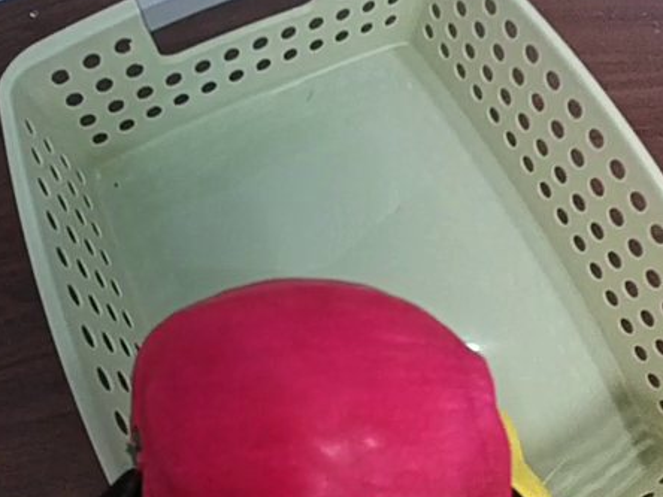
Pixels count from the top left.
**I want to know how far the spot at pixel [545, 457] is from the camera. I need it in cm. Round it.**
20 cm.

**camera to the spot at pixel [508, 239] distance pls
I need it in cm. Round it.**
23 cm.

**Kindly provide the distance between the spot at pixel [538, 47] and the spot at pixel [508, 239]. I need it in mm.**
92 mm.

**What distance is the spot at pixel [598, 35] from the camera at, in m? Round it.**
0.29 m.

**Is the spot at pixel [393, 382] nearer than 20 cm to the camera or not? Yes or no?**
Yes.

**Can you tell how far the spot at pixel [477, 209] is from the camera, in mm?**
237 mm.

